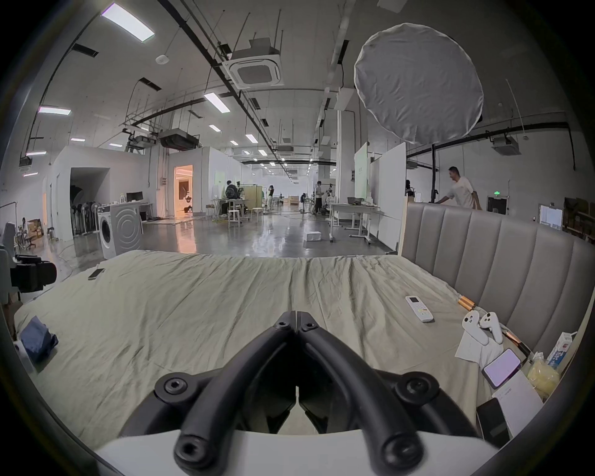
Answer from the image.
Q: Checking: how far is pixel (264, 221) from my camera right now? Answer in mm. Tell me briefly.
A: The distance between the lens and pixel (264, 221) is 5543 millimetres.
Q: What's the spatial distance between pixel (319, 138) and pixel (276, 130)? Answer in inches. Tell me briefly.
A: Going straight from pixel (319, 138) to pixel (276, 130) covers 83.0 inches.
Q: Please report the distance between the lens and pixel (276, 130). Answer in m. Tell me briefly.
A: The range from the camera to pixel (276, 130) is 7.294 metres.
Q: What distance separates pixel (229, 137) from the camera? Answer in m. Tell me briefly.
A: Measured from the camera, pixel (229, 137) is 6.803 metres away.
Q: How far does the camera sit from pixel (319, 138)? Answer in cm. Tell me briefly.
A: Seen from the camera, pixel (319, 138) lies at a depth of 694.2 centimetres.
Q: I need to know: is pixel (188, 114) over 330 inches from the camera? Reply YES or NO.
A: NO
